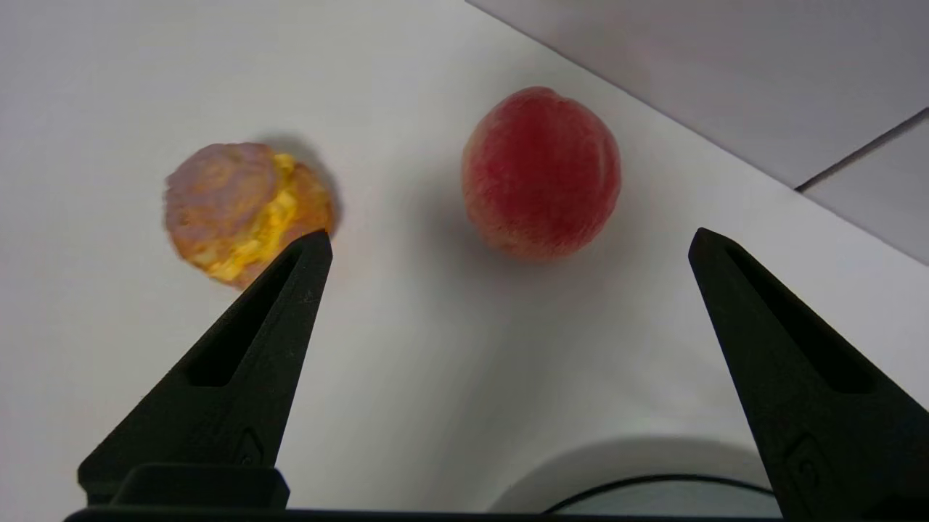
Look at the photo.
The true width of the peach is 7 cm.
